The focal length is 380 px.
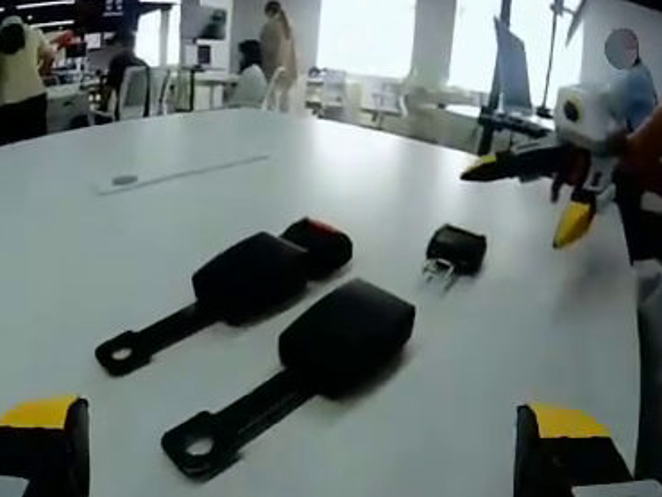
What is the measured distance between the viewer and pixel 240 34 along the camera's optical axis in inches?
208.23

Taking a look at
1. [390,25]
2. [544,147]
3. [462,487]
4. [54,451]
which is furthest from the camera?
[390,25]

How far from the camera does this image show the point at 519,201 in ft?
1.691

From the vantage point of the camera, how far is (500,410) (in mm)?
187

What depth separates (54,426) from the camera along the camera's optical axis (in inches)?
2.62

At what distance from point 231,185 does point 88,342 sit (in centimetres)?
30.1

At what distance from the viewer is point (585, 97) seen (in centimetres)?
27.4

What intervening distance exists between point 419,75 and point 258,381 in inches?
176.24

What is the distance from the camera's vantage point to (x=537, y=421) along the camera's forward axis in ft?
0.281

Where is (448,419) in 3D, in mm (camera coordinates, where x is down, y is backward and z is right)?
(91, -182, 64)

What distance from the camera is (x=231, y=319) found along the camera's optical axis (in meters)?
0.234

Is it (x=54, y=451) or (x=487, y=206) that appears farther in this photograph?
(x=487, y=206)

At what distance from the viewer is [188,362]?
0.197 meters

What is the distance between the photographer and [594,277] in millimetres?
329

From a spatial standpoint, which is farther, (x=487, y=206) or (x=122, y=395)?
(x=487, y=206)

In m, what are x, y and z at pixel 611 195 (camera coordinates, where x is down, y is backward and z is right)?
(-0.045, -0.292, 0.273)

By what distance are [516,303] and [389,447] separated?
0.178 m

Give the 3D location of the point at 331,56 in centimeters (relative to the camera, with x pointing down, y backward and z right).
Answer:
(-257.5, -463.8, 5.0)

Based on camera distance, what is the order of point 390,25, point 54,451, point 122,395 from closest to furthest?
point 54,451 → point 122,395 → point 390,25

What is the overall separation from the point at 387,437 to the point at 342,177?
1.304 ft

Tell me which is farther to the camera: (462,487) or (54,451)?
(462,487)

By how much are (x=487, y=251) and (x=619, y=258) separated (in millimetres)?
207

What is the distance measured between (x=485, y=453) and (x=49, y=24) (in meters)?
6.823
